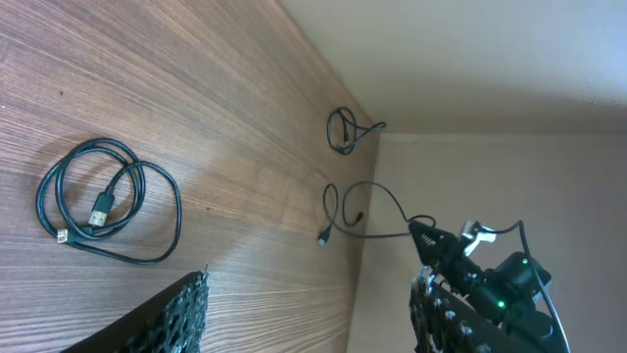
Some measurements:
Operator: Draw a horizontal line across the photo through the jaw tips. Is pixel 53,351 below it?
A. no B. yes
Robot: B
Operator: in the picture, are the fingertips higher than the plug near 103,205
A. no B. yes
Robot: A
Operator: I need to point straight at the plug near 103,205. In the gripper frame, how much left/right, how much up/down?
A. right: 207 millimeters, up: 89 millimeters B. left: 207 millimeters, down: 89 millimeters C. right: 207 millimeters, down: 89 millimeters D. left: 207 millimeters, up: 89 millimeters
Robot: B
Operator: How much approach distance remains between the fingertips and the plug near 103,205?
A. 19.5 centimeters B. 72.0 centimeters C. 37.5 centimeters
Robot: A
